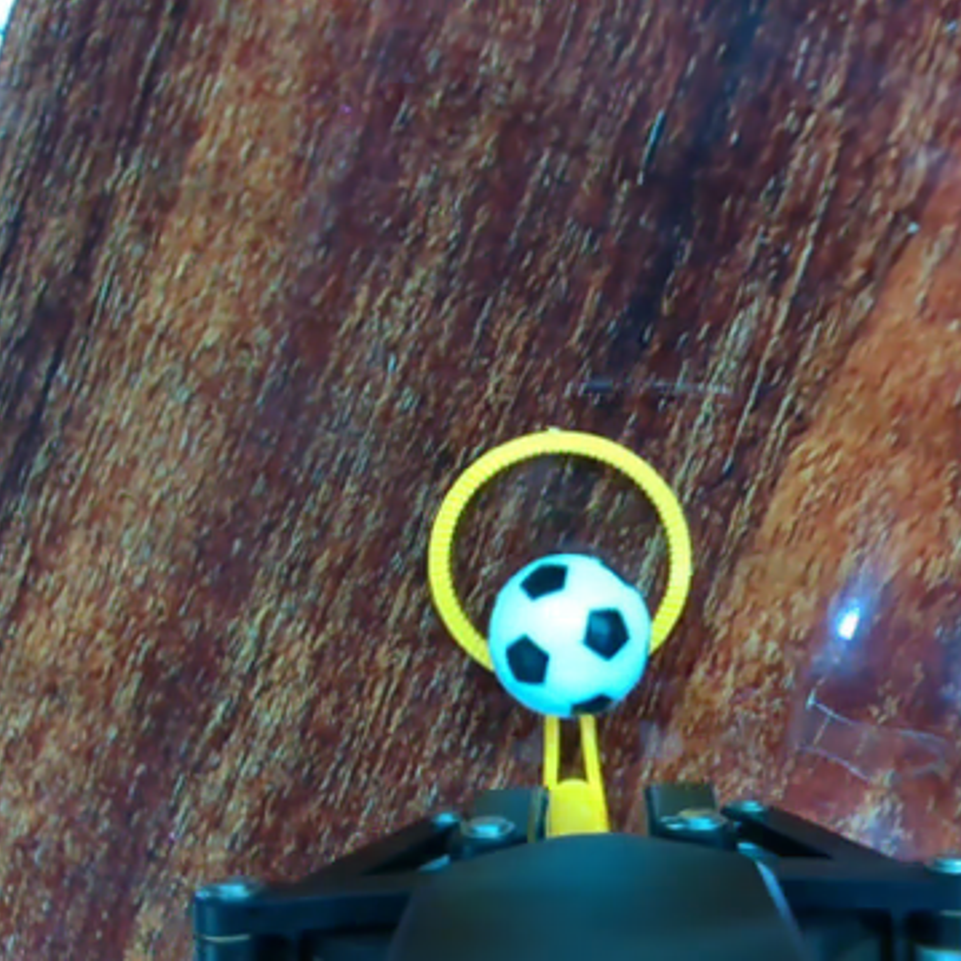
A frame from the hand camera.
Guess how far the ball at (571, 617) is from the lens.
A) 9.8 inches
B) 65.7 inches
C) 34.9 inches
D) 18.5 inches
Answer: A
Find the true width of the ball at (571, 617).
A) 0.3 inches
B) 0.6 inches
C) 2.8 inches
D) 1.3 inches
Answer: D
